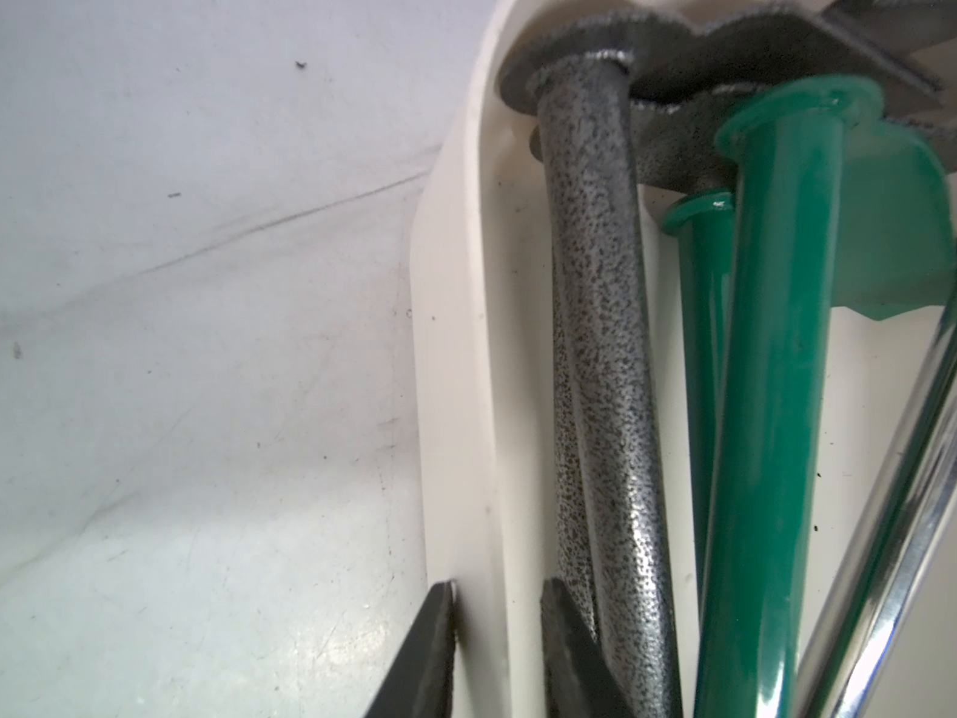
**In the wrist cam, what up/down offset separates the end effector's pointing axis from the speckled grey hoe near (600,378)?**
Just 39 millimeters up.

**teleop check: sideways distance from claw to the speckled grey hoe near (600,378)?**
About 30 millimeters to the right.

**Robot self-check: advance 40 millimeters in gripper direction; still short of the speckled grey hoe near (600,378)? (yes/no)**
no

